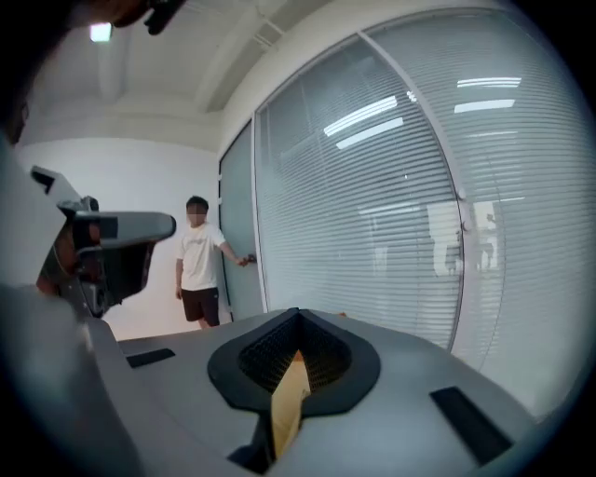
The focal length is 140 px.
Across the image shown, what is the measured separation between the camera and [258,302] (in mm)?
1091

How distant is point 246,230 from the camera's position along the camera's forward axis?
1.16m

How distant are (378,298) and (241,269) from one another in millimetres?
1159

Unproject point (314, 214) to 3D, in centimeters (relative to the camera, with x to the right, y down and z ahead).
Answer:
(7.3, -11.2, 68.4)

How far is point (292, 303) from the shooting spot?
2.644 ft

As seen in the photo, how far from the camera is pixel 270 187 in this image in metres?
0.91

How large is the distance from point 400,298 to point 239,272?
4.253 feet

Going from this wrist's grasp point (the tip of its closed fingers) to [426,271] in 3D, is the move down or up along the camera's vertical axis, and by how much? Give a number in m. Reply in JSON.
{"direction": "down", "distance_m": 0.061}

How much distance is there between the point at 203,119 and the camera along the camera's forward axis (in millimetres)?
1537

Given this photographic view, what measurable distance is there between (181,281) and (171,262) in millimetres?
271

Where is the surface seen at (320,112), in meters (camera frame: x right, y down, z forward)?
(0.116, -0.682, 0.612)

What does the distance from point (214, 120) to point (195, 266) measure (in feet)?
7.37

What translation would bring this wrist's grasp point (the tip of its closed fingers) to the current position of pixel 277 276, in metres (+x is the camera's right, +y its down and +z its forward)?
(-0.133, 0.200, 0.783)

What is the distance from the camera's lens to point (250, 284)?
3.789ft

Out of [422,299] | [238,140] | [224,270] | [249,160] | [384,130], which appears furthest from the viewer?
[224,270]

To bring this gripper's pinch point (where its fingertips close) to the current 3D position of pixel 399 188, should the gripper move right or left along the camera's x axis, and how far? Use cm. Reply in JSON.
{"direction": "right", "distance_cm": 36.0}

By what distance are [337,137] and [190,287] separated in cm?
166.3

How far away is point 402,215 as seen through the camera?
0.42 m

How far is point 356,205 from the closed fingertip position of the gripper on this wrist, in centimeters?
52.5

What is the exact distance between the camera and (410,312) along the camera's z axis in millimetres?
394

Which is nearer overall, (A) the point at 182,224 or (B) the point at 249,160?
(B) the point at 249,160

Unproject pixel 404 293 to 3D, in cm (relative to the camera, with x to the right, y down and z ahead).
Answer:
(37.6, 19.9, 41.5)

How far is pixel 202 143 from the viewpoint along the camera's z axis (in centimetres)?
154.8

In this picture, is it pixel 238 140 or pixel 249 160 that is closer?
pixel 249 160

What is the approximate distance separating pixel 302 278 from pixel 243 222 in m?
0.76

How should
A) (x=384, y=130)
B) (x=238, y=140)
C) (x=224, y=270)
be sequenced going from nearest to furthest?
(x=384, y=130), (x=238, y=140), (x=224, y=270)

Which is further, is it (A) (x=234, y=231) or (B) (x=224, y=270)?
(B) (x=224, y=270)
